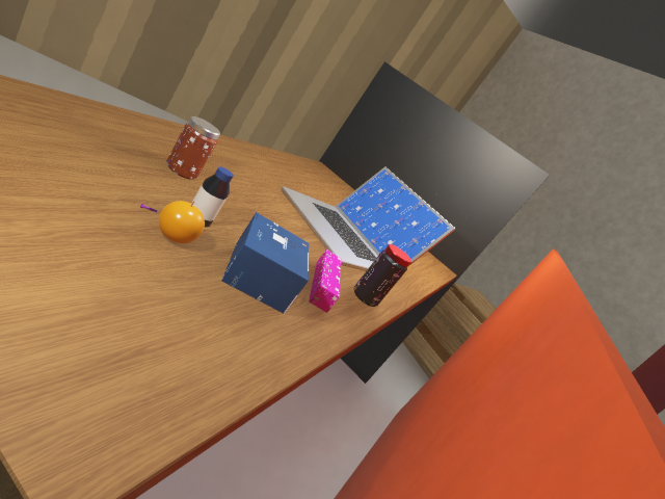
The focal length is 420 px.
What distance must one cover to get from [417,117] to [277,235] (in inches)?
47.79

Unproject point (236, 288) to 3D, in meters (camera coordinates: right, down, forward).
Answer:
(-0.154, 0.062, 0.679)

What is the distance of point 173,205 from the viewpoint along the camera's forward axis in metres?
0.660

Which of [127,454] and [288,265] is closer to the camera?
[127,454]

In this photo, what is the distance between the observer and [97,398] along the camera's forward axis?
0.393 metres

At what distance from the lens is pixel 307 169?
1663 mm

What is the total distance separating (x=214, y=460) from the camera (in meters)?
1.174

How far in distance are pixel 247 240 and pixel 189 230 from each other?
9.0 centimetres

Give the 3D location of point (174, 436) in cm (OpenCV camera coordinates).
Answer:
(-15.2, 17.9, 40.8)

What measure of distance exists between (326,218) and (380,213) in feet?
0.612

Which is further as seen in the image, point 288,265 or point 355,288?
point 355,288

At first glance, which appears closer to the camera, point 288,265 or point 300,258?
point 288,265

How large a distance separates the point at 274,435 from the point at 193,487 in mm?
338

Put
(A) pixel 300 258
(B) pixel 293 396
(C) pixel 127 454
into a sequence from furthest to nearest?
1. (B) pixel 293 396
2. (A) pixel 300 258
3. (C) pixel 127 454

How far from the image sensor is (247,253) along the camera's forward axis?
2.146 ft

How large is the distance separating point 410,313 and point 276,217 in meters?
0.972

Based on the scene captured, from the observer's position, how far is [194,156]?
0.885m

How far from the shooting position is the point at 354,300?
917 millimetres

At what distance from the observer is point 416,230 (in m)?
1.239

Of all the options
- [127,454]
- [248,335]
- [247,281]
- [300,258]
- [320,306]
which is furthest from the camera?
[320,306]

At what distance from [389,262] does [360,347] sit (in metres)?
1.115

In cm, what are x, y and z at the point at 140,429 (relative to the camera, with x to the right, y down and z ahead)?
(-17.8, 16.7, 39.3)

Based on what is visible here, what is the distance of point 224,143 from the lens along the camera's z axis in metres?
1.290
